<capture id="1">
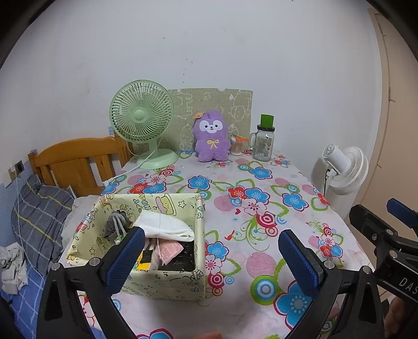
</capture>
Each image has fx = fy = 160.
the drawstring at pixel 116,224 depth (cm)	22.3
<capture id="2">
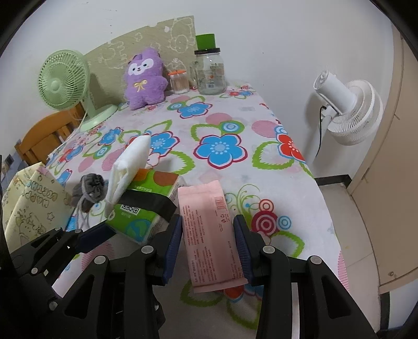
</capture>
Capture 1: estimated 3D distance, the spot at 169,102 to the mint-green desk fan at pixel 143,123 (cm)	10.8
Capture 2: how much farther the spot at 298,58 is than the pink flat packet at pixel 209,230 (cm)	29.9
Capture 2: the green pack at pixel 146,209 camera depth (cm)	12.8
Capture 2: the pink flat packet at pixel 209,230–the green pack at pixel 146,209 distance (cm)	5.6
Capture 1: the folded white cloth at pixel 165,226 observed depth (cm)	23.6
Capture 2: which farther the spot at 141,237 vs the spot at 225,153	spot at 225,153
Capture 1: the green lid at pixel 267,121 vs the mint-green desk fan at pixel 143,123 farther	green lid
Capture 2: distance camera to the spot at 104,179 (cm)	23.9
